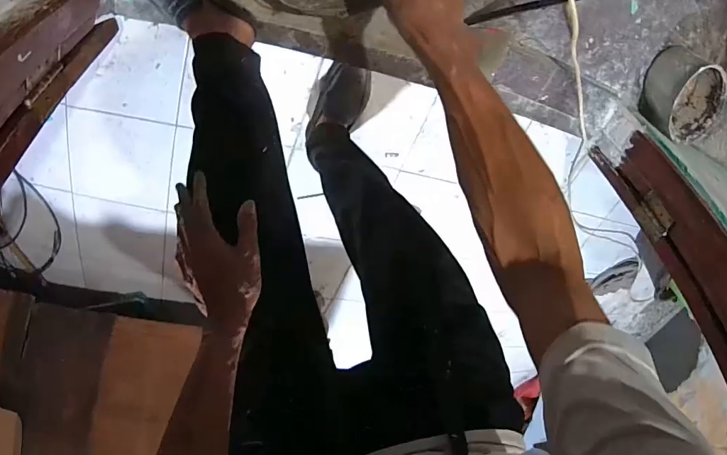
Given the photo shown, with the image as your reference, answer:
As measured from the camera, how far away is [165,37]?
2.711 ft

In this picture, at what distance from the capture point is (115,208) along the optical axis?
1153mm

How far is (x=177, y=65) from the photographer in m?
0.877

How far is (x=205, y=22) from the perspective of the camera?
2.092 ft

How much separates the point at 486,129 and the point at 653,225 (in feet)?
2.501

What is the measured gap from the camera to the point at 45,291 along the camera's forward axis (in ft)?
4.296

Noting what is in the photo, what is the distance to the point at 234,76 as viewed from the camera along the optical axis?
0.646 m

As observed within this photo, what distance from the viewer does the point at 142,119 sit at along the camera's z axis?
965mm

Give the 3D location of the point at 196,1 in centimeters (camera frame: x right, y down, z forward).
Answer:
(-27.1, -37.2, 61.6)

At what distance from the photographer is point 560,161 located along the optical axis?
1285 mm

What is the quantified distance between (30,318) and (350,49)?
1299 mm

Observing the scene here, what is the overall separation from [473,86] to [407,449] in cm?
41.0

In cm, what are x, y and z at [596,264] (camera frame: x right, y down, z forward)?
(103.7, 18.2, 174.4)

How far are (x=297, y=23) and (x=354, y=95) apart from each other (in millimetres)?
254

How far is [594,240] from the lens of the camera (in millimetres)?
1619

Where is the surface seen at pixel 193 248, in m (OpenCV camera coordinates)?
(-0.204, 0.028, 0.502)
